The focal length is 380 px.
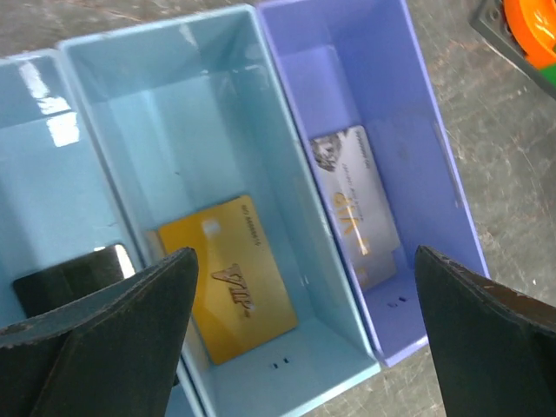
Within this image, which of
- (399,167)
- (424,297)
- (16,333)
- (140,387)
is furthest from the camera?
(399,167)

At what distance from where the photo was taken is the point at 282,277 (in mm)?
228

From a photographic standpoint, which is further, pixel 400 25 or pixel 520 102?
pixel 520 102

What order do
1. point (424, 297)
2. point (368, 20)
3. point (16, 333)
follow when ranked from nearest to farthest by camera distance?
point (16, 333) < point (424, 297) < point (368, 20)

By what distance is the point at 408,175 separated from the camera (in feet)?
0.706

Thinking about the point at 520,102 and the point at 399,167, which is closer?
the point at 399,167

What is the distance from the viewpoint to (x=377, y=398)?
24.9 cm

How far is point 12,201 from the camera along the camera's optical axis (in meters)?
0.198

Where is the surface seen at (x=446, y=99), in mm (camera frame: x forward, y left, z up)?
(262, -123, 79)

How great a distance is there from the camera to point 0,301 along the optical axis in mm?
193

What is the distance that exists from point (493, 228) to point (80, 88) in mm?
276

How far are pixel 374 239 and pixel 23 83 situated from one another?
198mm

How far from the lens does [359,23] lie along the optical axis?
0.206 meters

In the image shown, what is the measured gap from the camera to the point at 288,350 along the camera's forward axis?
206 mm

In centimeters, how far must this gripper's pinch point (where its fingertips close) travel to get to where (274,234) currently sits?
7.9

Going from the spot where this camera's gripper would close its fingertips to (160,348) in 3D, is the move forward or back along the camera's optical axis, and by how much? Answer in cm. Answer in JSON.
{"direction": "back", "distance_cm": 3.4}

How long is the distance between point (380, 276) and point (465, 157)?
11.0 cm

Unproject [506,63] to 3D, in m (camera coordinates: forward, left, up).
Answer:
(0.275, -0.177, 0.112)

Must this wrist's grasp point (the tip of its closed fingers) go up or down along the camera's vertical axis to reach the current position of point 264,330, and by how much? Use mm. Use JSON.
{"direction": "down", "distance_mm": 53}

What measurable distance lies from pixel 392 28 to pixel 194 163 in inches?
5.01

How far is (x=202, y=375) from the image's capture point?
0.165m

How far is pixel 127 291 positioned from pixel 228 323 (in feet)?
0.411

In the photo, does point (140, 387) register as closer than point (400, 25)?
Yes

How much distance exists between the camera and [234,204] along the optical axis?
0.219 m

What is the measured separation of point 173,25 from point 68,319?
0.374ft

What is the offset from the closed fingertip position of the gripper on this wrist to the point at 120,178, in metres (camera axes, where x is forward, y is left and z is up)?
(0.006, 0.073, 0.031)

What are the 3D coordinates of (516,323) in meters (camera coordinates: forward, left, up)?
(0.073, -0.049, -0.024)
